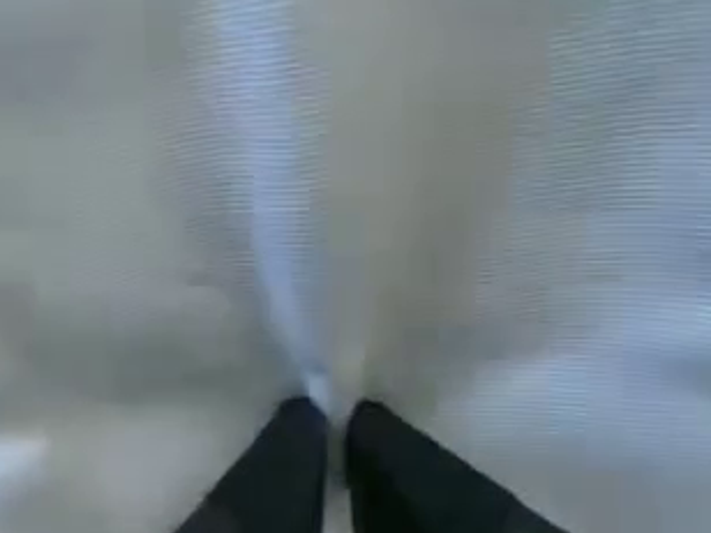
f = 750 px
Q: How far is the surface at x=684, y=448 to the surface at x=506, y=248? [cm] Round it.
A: Estimated: 5 centimetres.
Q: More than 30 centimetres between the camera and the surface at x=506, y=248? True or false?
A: False.
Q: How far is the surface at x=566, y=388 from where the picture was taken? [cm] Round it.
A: 11 centimetres from the camera.
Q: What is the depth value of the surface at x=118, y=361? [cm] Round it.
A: 11 centimetres.
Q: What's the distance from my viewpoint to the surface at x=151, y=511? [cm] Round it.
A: Maybe 12 centimetres.
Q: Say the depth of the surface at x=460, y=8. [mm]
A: Around 92 millimetres.
